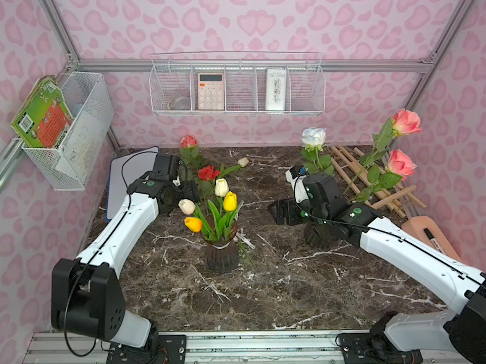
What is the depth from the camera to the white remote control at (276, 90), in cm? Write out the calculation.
Actual size ≈ 13.5 cm
Opposite edges: (276, 68), (276, 111)
Size in the image = 111 - 68 = 43 px
Focal length ≈ 290 px
Distance from the camera = focal length * actual size / size in the image = 290 * 13.5 / 43 = 91.0 cm
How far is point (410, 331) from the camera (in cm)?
56.8
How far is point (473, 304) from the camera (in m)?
0.40
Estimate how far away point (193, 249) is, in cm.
93.9
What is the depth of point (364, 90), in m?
1.07
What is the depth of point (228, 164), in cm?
117.3
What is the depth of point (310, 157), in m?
0.80
